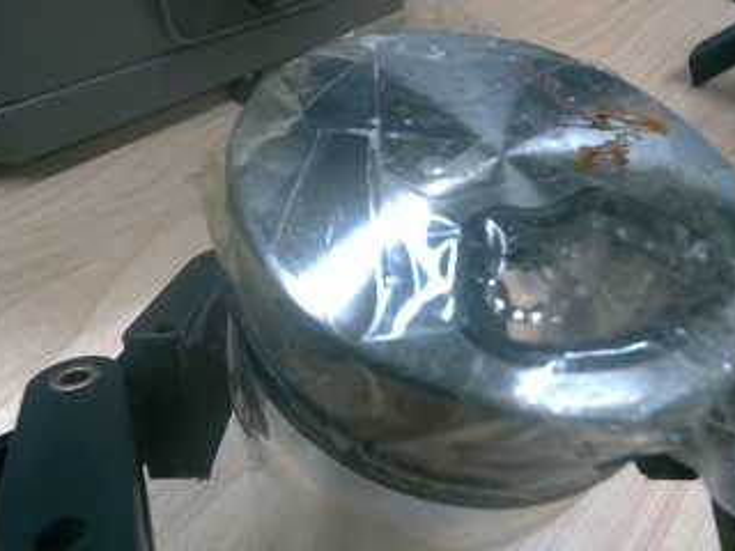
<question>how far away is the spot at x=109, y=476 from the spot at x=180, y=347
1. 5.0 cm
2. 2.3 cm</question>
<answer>2.</answer>
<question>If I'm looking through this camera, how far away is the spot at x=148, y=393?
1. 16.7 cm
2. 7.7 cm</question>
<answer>2.</answer>
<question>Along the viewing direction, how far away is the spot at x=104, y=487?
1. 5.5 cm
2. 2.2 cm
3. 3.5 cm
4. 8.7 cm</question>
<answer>1.</answer>
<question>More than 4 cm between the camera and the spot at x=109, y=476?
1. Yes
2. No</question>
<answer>1.</answer>
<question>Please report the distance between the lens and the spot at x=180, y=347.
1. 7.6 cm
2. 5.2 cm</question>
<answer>1.</answer>
